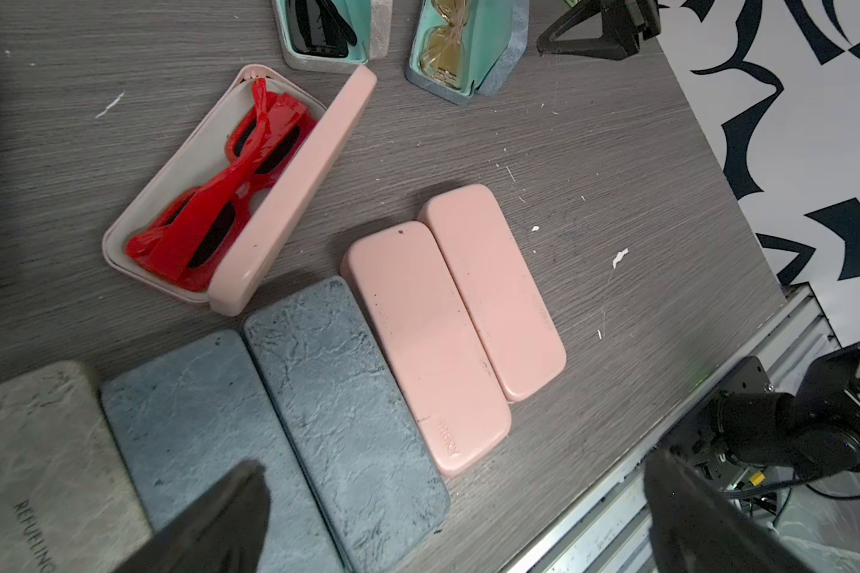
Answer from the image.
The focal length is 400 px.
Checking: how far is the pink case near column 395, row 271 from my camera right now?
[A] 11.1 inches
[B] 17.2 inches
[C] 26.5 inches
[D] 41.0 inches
A
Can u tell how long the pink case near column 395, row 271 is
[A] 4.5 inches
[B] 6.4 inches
B
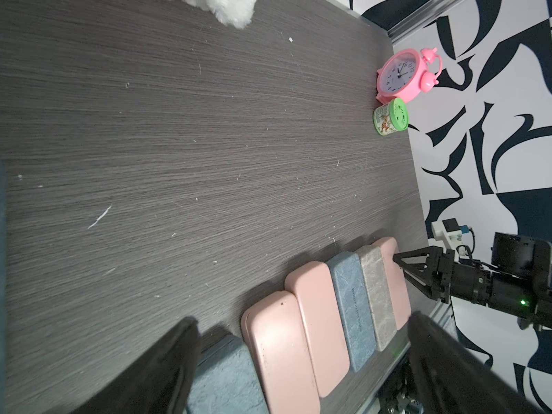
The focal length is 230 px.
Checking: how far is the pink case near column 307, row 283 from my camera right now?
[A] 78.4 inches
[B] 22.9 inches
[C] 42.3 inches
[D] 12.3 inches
D
